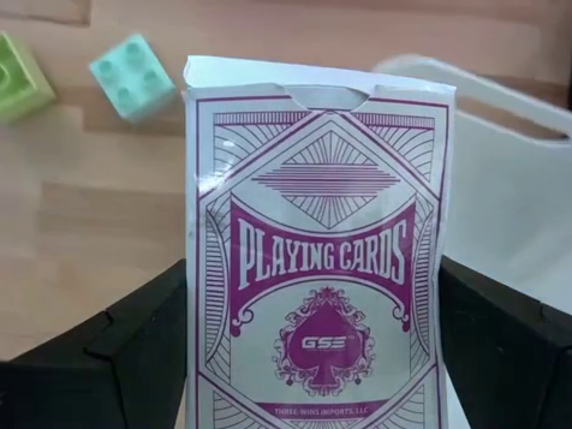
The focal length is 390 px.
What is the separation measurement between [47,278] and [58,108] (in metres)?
0.095

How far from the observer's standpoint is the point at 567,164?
0.754 feet

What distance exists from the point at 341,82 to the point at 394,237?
3.6 cm

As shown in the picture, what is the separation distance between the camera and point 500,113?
0.755 ft

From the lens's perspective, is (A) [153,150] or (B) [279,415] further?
(A) [153,150]

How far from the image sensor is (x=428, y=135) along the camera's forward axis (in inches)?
3.40

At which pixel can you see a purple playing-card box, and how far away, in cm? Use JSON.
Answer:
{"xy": [317, 239], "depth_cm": 8.6}

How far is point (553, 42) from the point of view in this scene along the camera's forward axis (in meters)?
0.228

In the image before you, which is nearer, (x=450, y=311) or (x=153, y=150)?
(x=450, y=311)

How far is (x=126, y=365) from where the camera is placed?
62 millimetres

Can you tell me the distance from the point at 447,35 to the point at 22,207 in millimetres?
261

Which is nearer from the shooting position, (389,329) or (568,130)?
(389,329)

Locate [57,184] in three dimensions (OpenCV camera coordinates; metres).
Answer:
(-0.128, -0.017, 0.216)

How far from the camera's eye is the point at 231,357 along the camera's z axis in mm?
87

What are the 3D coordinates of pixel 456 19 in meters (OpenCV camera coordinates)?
(0.098, -0.112, 0.225)

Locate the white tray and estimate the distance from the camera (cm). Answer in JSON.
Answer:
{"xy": [554, 204], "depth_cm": 23.2}

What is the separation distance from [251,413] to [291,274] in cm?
3.3

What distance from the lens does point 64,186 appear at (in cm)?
21.7

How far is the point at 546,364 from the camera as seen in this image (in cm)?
6.2
